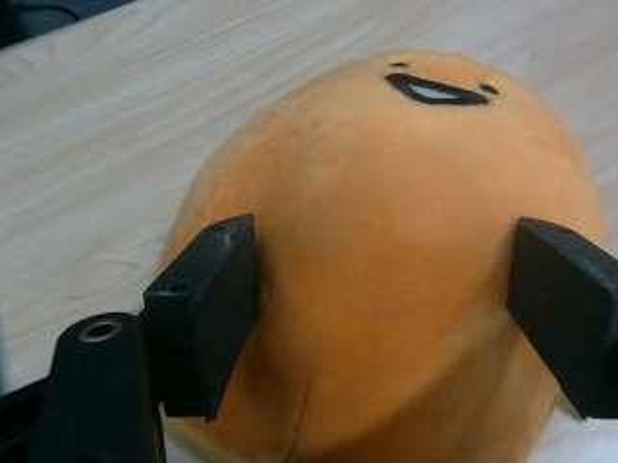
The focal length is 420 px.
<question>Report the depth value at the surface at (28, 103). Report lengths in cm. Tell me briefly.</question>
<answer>The z-distance from the camera to the surface at (28, 103) is 27.2cm.</answer>
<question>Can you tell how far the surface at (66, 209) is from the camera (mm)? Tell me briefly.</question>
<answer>The surface at (66, 209) lies at roughly 229mm from the camera.</answer>
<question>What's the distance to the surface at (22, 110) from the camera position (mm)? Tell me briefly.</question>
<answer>The distance from the camera to the surface at (22, 110) is 270mm.</answer>
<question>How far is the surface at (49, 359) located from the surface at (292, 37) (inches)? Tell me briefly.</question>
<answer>From the surface at (49, 359) to the surface at (292, 37) it is 8.6in.</answer>
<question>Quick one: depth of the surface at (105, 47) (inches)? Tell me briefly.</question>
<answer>The depth of the surface at (105, 47) is 11.3in.</answer>
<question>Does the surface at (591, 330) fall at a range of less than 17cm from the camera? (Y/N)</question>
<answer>Y</answer>
